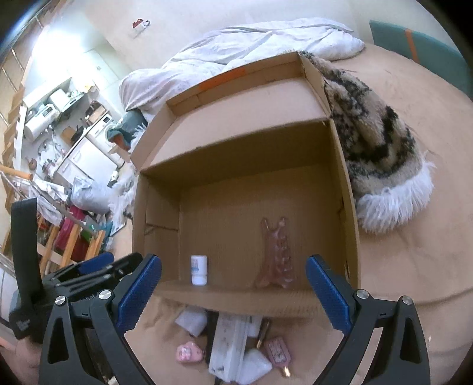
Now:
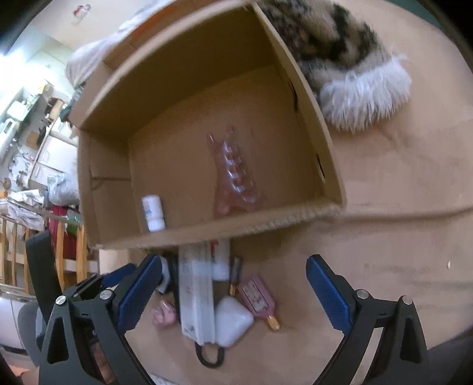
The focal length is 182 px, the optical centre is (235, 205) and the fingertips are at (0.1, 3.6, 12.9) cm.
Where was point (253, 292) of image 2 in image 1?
[276, 348]
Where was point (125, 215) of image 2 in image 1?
[169, 262]
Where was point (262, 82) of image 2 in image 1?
[316, 180]
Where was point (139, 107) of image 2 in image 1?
[203, 171]
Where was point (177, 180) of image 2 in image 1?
[227, 248]
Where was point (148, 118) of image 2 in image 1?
[207, 181]
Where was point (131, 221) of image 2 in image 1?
[172, 269]
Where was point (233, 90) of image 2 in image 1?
[291, 182]
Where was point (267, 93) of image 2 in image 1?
[318, 192]
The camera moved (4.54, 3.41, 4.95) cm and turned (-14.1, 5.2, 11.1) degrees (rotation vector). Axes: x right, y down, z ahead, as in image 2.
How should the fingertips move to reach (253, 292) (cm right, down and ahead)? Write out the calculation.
Same point in image 1: (276, 348)
Lens distortion: too large to triangulate
Depth by eye ≈ 16.5 cm
Right of the camera ≈ 1.8 cm
Down from the camera ≈ 8.6 cm
Offset = (right, down, depth) - fingertips = (1.8, 8.6, 16.5) - (0.1, 3.6, 12.9) = (1.7, 5.0, 3.6) cm
Between the fingers? no
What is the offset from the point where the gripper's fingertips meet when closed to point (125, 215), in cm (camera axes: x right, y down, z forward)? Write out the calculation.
Same point in image 1: (169, 262)
Lens distortion: too large to triangulate
Depth by eye ≈ 25.1 cm
Right of the camera ≈ -17.3 cm
Down from the camera ≈ 1.5 cm
Offset = (right, down, depth) - fingertips = (-17.3, 1.5, 25.1) - (0.1, 3.6, 12.9) = (-17.4, -2.1, 12.2) cm
Between the fingers? no
